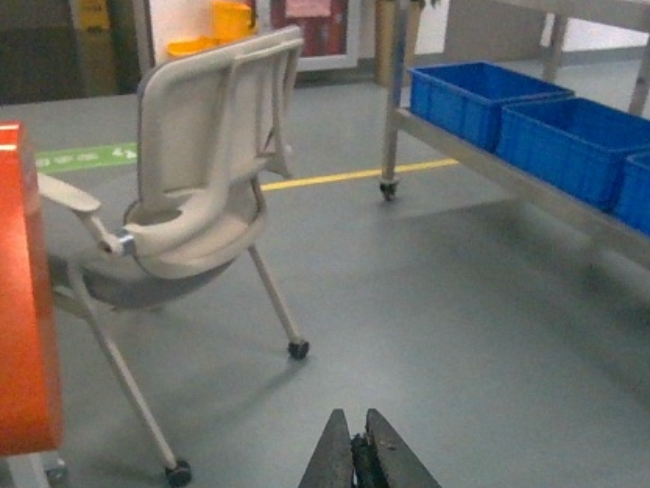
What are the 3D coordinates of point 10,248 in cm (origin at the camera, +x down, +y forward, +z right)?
(0.6, 77.8, -39.6)

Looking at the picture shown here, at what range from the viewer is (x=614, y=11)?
1.510 metres

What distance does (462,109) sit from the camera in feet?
6.932

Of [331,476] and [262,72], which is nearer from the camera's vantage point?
[331,476]

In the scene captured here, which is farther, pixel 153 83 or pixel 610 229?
pixel 610 229

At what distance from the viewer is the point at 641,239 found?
1.530 m

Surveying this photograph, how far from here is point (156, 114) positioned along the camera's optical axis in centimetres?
97.2

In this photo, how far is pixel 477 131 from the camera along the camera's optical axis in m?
2.066

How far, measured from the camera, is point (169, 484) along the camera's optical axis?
4.242 ft

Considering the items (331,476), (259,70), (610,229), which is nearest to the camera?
(331,476)

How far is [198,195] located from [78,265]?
28.6 centimetres

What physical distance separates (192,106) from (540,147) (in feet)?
3.770

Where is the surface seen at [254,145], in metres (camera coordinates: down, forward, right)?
(-0.190, 1.238, -0.138)

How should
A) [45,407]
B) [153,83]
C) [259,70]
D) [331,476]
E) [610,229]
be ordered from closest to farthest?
[331,476], [45,407], [153,83], [259,70], [610,229]

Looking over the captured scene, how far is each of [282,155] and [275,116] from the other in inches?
3.52

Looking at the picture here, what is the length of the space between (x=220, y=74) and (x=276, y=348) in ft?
2.986

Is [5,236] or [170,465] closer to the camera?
[5,236]

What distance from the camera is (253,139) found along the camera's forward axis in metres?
1.223

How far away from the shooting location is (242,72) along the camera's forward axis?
42.14 inches

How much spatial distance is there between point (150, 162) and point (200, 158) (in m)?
0.104

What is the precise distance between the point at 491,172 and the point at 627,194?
0.467 m

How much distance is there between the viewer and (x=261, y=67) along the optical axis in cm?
112.5

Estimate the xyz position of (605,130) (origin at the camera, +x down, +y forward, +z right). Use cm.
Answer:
(-35.0, 199.9, 86.5)
